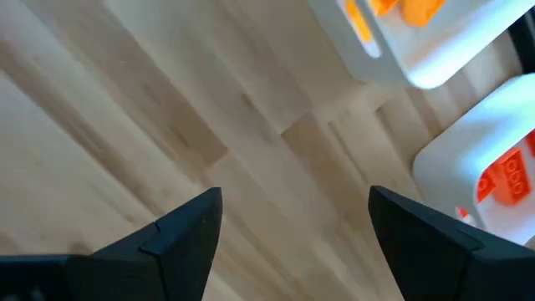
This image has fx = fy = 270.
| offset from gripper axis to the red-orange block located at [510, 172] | 25.8cm to the right, then 7.4cm down |
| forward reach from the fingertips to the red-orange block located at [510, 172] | 18.1cm |
